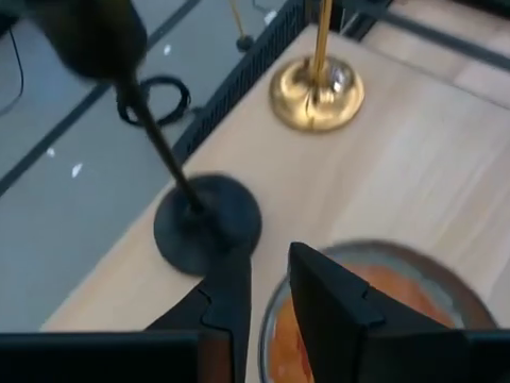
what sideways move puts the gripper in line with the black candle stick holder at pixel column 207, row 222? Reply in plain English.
Measured sideways from the fingers, the position of the black candle stick holder at pixel column 207, row 222 is 2.6cm left.

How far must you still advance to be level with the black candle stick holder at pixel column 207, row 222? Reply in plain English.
The remaining forward travel before the fingers are even with the black candle stick holder at pixel column 207, row 222 is 8.5cm.

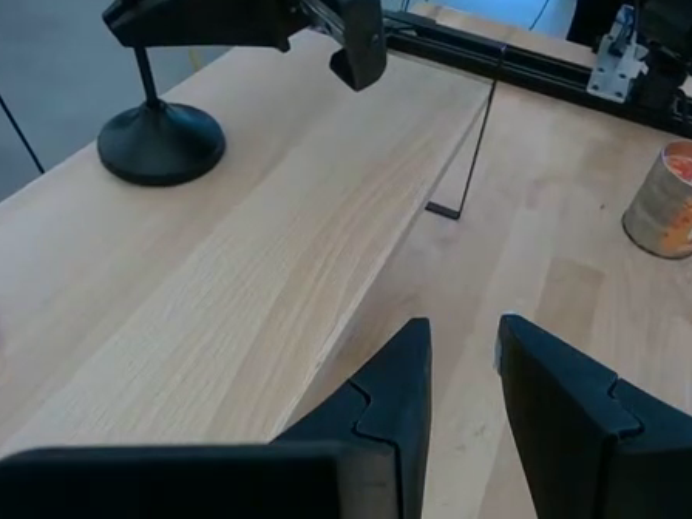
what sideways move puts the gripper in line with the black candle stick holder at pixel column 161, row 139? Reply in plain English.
Measured sideways from the fingers, the position of the black candle stick holder at pixel column 161, row 139 is 15.3cm left.

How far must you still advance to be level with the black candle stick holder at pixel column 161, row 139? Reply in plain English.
The remaining forward travel before the fingers are even with the black candle stick holder at pixel column 161, row 139 is 18.5cm.

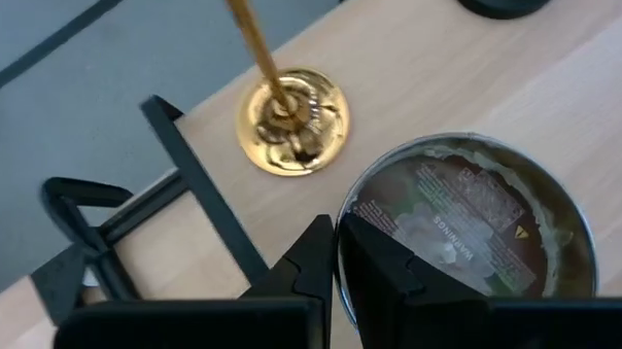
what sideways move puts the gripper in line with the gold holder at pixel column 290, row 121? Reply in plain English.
Measured sideways from the fingers, the position of the gold holder at pixel column 290, row 121 is 1.6cm left.

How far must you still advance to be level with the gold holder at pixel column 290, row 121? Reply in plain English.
The remaining forward travel before the fingers are even with the gold holder at pixel column 290, row 121 is 8.8cm.

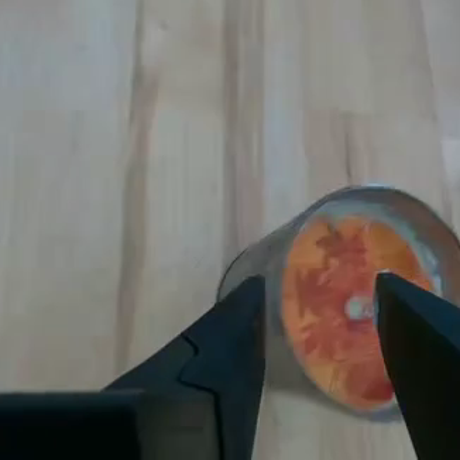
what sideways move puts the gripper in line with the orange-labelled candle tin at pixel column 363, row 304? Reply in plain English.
Measured sideways from the fingers, the position of the orange-labelled candle tin at pixel column 363, row 304 is 1.8cm right.

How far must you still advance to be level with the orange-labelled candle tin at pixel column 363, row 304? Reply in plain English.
The remaining forward travel before the fingers are even with the orange-labelled candle tin at pixel column 363, row 304 is 3.1cm.

